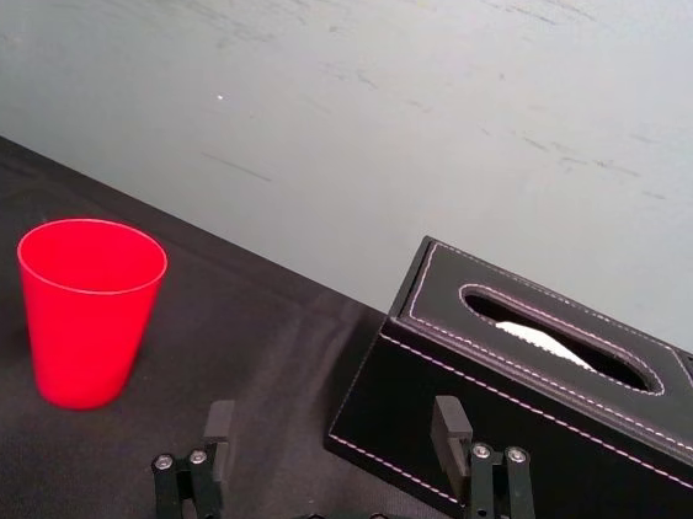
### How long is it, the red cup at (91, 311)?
About 9.4 centimetres.

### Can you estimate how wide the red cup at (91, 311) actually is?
About 5.7 centimetres.

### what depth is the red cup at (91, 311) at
About 20.3 centimetres.

